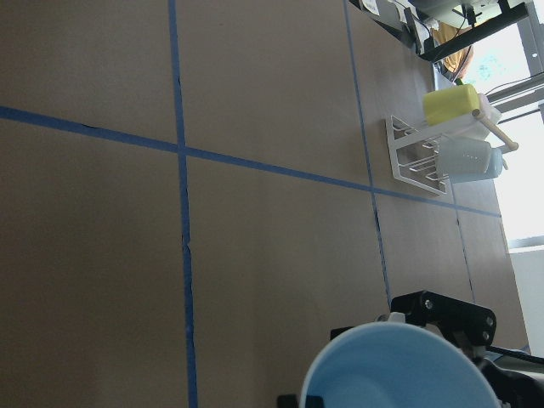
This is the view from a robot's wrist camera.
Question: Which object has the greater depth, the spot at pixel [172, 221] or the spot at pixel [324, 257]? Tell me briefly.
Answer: Farther: the spot at pixel [324, 257]

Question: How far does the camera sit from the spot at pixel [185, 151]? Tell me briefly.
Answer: Maybe 42.8 centimeters.

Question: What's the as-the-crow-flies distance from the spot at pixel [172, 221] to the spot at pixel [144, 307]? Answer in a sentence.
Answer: I get 8.7 centimeters.

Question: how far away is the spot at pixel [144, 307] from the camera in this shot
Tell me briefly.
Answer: Around 35.8 centimeters.

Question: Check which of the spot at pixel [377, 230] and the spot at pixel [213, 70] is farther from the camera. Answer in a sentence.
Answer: The farther one is the spot at pixel [377, 230].

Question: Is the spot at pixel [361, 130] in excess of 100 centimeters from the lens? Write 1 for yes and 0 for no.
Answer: 0

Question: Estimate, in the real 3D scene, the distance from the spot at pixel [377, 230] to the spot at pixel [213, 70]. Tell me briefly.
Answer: Estimated: 38.6 centimeters.

